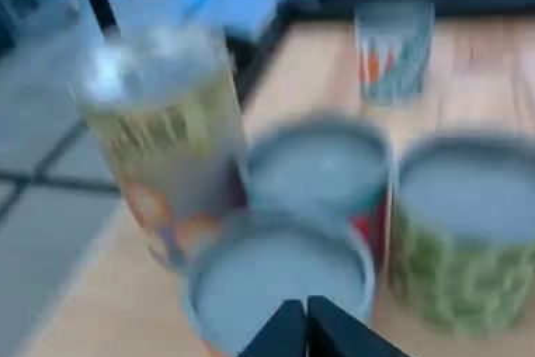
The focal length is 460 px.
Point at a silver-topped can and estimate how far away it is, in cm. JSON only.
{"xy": [153, 93], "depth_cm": 15.9}
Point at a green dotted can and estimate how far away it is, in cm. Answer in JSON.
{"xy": [485, 186], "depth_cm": 16.3}
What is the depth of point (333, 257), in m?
0.154
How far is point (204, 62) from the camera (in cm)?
16.7
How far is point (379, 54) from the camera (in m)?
0.367
